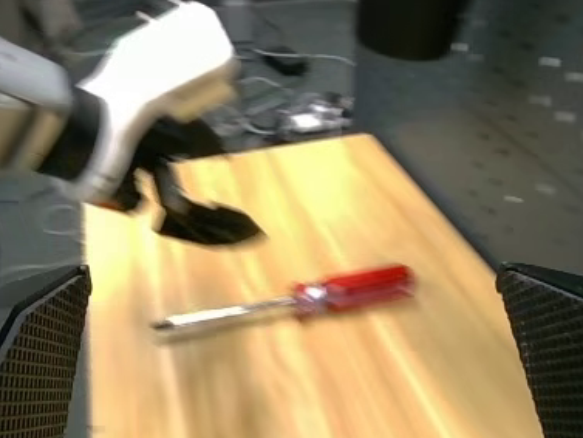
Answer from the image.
Input: Tell me the distance from the camera to the spot at <297, 195>. In millimeters, please.
Output: 525
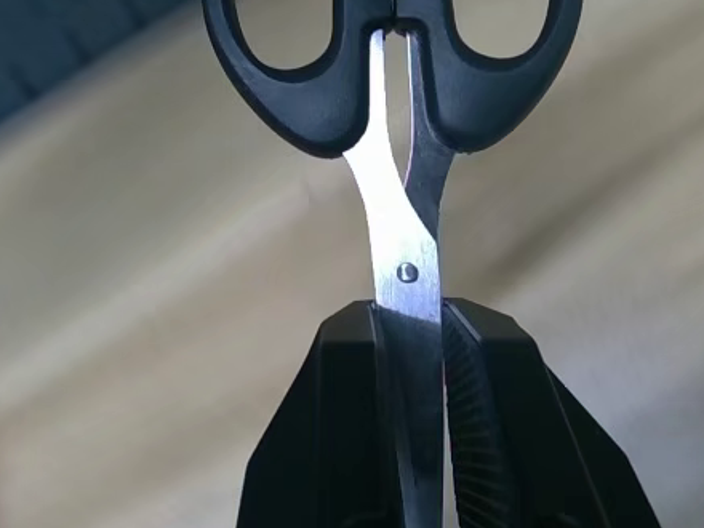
Input: Tell me the distance from the camera to the spot at <404, 23>. In millimeters, please.
Output: 97
